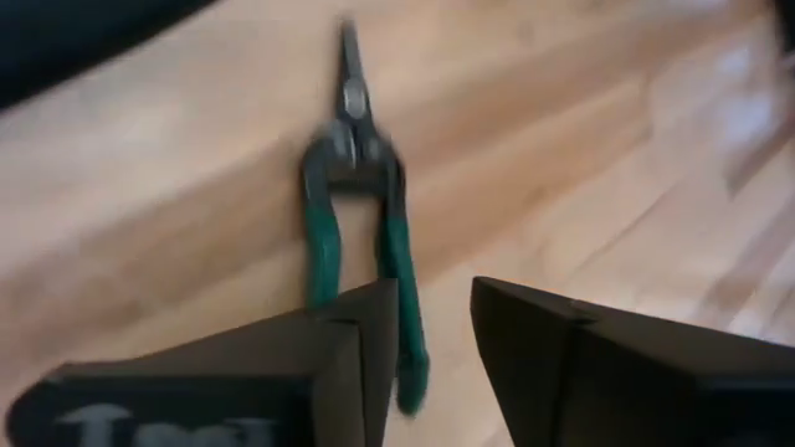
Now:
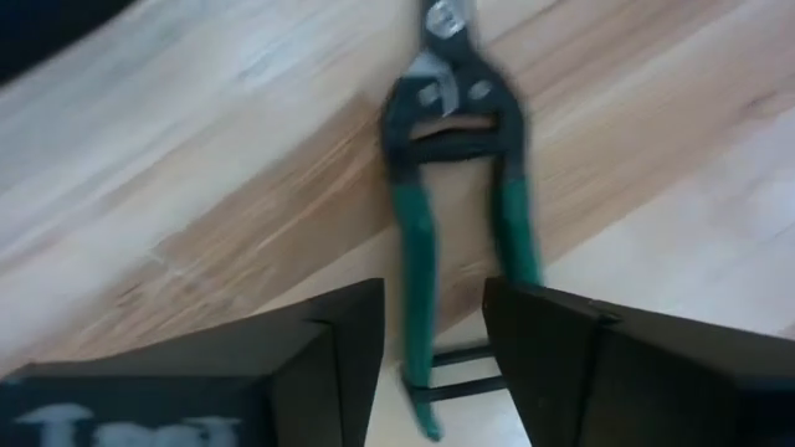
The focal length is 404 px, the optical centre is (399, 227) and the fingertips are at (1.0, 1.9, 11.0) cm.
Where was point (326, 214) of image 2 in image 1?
[243, 230]
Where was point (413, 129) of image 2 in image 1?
[327, 169]
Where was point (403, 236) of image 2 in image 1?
[310, 252]
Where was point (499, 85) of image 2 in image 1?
[386, 151]
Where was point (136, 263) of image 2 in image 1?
[48, 255]
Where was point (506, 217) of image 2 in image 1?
[391, 248]
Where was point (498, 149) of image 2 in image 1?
[384, 196]
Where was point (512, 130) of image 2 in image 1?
[393, 184]
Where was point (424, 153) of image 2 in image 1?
[333, 190]
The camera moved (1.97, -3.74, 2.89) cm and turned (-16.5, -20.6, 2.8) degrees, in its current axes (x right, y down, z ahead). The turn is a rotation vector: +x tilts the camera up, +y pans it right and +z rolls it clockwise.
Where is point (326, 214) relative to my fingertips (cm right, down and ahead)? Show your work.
In image 1: (243, 230)
Lens distortion: small
Without the rotation = (243, 230) rotated by (16.5, 20.6, -2.8) degrees = (391, 117)
Parallax in y = 117 - 214 = -97 px
Pixels from centre = 117 - 227 = -110 px
Depth = (focal length * move down - pixels from centre * move ahead) / parallax = (404 * (-3.74) - (-110) * 2.89) / (-97) = (-1510.96 - (-317.9)) / (-97) = -1193.06 / (-97) = 12.3 cm
Right of the camera = (x - centre x) * depth / focal length = (326 - 399) * 12.3 / 404 = -2.2 cm
Down from the camera = (y - centre y) * depth / focal length = (214 - 227) * 12.3 / 404 = -0.4 cm
From the fingertips = (right, down, depth) - fingertips = (-2.2, -0.4, 12.3) - (1.0, 1.9, 11.0) = (-3.2, -2.3, 1.3) cm
Would the fingertips close on that exact spot? no
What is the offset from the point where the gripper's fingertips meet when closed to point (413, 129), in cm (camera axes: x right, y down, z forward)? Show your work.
In image 1: (327, 169)
Lens distortion: small
Without the rotation = (327, 169) rotated by (16.5, 20.6, -2.8) degrees = (469, 41)
Parallax in y = 41 - 129 = -88 px
Pixels from centre = 41 - 227 = -186 px
Depth = (focal length * move down - pixels from centre * move ahead) / parallax = (404 * (-3.74) - (-186) * 2.89) / (-88) = (-1510.96 - (-537.54)) / (-88) = -973.42 / (-88) = 11.1 cm
Right of the camera = (x - centre x) * depth / focal length = (413 - 399) * 11.1 / 404 = 0.4 cm
Down from the camera = (y - centre y) * depth / focal length = (129 - 227) * 11.1 / 404 = -2.7 cm
From the fingertips = (right, down, depth) - fingertips = (0.4, -2.7, 11.1) - (1.0, 1.9, 11.0) = (-0.6, -4.6, 0.1) cm
Would the fingertips close on that exact spot? no
